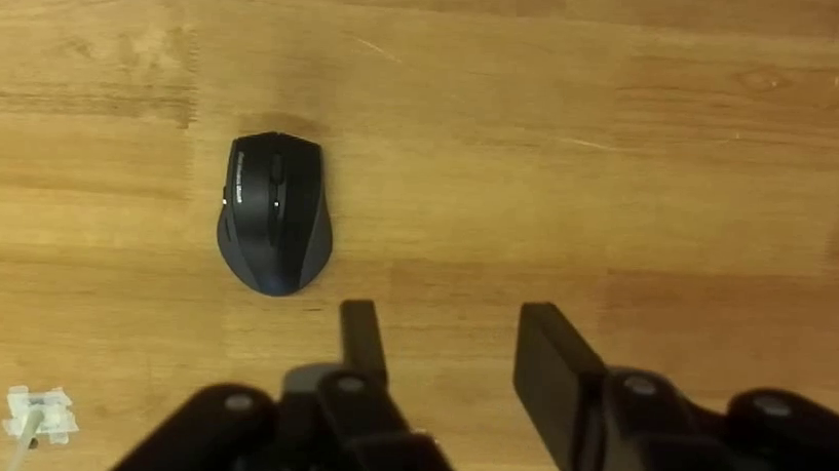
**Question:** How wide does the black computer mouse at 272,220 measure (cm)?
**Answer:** About 6.5 cm across.

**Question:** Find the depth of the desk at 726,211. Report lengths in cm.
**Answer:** The desk at 726,211 sits about 49.1 cm away.

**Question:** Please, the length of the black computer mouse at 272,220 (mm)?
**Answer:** It's 103 mm long.

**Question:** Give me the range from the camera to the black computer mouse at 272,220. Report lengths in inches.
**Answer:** I'd say 17.7 in.

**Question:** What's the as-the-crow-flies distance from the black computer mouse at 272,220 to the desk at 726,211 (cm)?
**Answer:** 29.7 cm

